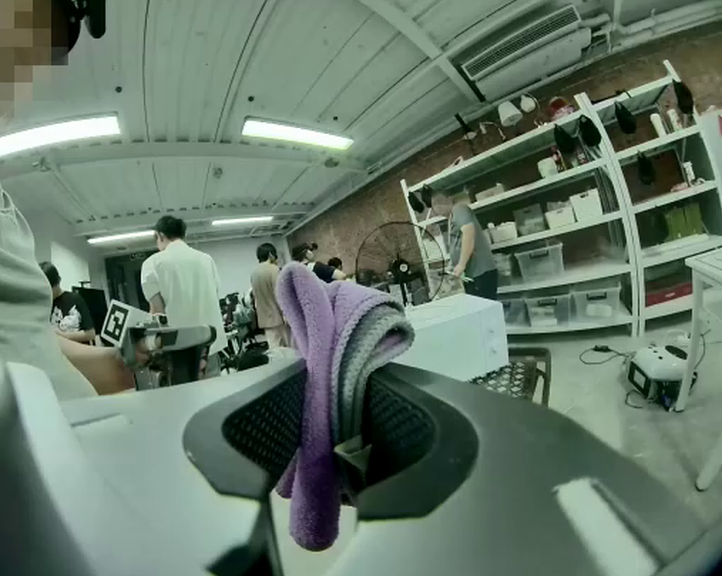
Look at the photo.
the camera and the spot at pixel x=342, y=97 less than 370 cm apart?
Yes.
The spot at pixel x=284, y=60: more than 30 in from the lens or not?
Yes.
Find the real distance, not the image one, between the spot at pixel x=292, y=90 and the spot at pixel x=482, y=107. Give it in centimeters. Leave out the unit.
205.4
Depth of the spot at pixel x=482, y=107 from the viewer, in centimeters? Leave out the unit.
175.5
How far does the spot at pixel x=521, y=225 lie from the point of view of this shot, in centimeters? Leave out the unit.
161.0
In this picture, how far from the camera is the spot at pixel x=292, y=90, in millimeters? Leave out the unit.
1347
